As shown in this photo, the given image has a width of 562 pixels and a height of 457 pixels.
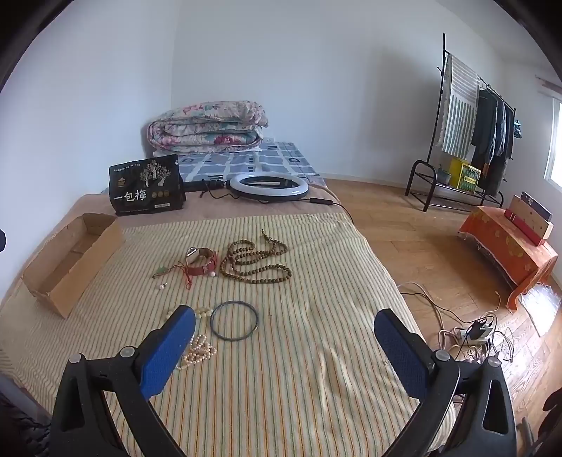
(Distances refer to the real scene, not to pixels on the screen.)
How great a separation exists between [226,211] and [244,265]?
0.734 feet

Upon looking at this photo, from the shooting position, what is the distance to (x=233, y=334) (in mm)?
276

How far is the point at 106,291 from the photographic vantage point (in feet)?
0.962

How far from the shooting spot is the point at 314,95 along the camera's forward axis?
1.423 meters

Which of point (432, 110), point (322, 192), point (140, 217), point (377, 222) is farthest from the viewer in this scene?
point (432, 110)

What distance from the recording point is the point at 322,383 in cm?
22.4

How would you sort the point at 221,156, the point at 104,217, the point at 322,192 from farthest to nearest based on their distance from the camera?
the point at 221,156
the point at 322,192
the point at 104,217

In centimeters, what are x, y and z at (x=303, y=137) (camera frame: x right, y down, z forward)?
(17.5, -88.7, 163.6)

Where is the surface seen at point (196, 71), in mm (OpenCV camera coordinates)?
(-668, -1350, 1185)

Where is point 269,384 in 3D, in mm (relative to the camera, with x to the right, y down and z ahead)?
(-15, 167, 220)

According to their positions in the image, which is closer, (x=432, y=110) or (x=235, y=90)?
(x=235, y=90)

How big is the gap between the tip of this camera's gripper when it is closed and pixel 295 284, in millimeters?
236

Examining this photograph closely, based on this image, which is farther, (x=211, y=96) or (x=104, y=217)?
(x=211, y=96)

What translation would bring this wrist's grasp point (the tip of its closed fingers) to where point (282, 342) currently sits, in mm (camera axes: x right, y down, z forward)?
(-2, 95, 141)

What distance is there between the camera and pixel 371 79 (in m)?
1.335

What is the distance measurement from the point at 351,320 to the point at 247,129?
1.185 m

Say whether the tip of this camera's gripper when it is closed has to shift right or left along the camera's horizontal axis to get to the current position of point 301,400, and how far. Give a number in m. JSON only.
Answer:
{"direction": "right", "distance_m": 0.022}

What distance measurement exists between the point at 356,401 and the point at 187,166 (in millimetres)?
1071

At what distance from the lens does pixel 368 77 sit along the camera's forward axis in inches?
52.22

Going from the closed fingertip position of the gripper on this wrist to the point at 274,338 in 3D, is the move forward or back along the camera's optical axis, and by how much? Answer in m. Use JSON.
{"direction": "forward", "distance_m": 0.145}

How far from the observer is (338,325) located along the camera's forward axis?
294 mm

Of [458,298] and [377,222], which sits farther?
[377,222]

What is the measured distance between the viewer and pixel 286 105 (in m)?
1.463

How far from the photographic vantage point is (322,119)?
155.4cm

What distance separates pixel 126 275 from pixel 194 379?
0.810 ft

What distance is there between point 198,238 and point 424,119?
226.3 centimetres

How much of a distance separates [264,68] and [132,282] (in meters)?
1.708
